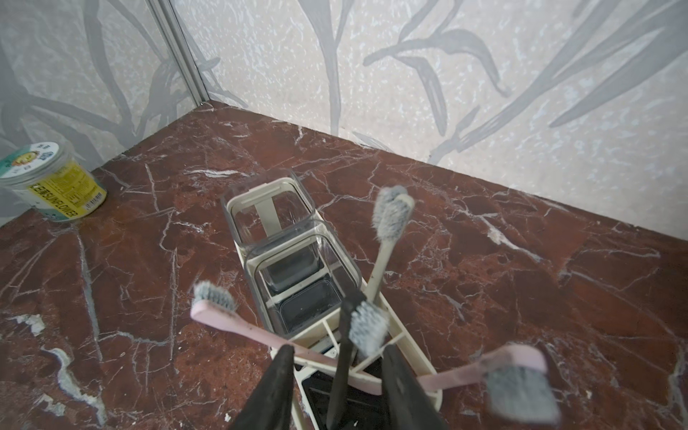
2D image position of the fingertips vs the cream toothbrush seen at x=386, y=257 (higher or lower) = lower
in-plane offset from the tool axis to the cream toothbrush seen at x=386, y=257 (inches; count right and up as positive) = [1, 0]
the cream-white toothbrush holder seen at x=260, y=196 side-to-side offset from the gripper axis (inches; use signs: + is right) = -3
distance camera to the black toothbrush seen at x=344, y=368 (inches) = 4
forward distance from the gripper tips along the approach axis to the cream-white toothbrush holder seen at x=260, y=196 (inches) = 7
